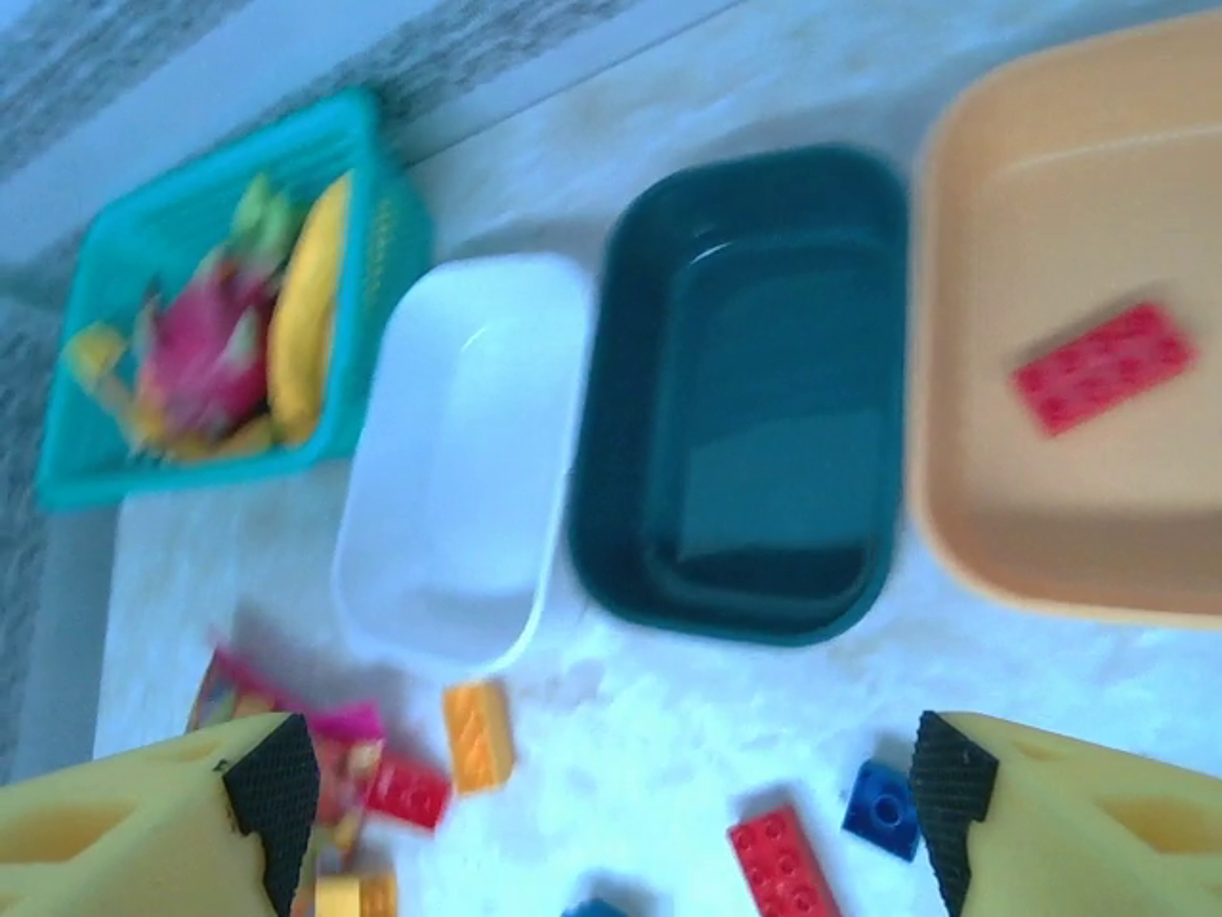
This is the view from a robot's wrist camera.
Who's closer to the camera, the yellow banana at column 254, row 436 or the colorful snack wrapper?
The colorful snack wrapper.
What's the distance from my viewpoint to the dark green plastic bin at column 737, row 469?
0.422 metres.
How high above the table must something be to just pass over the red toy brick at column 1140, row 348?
0.024 metres.
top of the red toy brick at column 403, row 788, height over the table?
0.027 metres.
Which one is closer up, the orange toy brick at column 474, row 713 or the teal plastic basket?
The orange toy brick.
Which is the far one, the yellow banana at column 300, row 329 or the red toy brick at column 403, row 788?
The yellow banana.
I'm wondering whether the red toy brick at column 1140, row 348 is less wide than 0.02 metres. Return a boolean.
False
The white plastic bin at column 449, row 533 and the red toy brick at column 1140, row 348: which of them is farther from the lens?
The white plastic bin.
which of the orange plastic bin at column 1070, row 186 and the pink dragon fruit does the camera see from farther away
The pink dragon fruit.
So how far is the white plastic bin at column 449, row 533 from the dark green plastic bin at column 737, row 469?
0.208 metres.
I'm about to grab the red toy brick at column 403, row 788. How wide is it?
0.047 metres.
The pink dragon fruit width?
0.099 metres.
